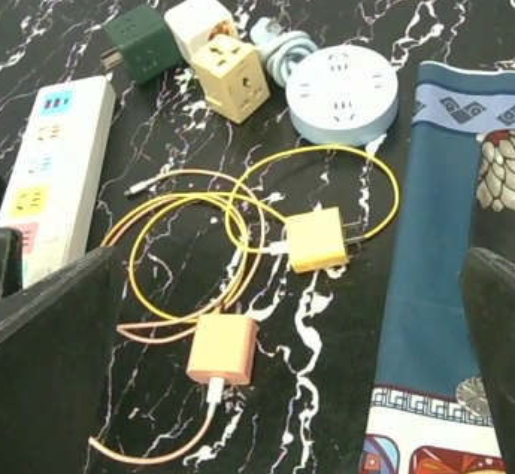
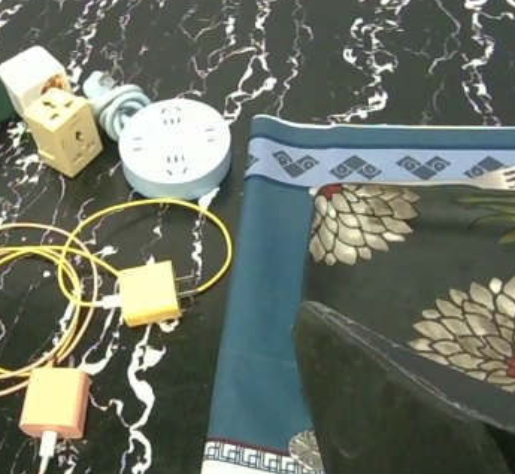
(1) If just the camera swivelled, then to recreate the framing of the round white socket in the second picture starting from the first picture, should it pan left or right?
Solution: right
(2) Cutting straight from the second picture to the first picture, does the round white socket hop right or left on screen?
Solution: right
